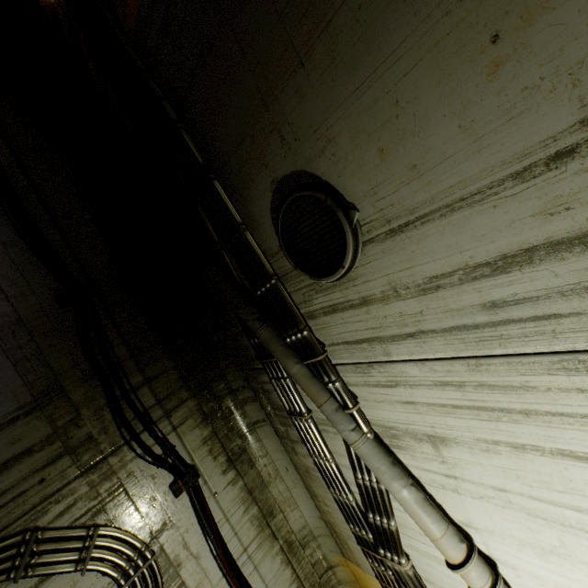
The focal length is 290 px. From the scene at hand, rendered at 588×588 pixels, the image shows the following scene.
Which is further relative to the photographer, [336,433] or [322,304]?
[336,433]

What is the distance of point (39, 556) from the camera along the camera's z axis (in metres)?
3.21

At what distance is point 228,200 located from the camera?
2.95 m

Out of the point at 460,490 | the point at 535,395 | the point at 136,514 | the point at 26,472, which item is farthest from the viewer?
the point at 136,514

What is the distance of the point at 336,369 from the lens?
3.03m

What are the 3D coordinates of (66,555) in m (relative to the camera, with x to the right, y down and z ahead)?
(-2.58, 2.96, 3.33)

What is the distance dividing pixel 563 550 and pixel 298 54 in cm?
392

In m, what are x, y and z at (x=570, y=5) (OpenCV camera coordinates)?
(1.06, -1.10, 1.12)

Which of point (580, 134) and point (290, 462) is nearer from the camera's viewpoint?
point (580, 134)

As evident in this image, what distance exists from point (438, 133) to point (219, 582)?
5.95 meters

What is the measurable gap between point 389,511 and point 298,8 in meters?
4.47

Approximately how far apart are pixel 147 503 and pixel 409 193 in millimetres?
4839

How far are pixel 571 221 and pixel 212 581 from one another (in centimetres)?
578

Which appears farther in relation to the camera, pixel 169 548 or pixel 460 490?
pixel 169 548

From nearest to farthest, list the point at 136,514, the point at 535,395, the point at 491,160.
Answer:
the point at 491,160 < the point at 535,395 < the point at 136,514

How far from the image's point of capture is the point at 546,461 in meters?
1.93

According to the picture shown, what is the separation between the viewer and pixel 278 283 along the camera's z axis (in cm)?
292

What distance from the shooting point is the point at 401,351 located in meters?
2.37

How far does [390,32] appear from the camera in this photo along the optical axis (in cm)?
154

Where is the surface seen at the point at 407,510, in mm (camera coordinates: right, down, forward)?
(1053, 2008, 2729)

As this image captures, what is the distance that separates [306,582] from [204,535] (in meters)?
2.21

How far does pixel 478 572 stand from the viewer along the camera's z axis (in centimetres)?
253

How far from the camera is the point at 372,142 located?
6.03 ft
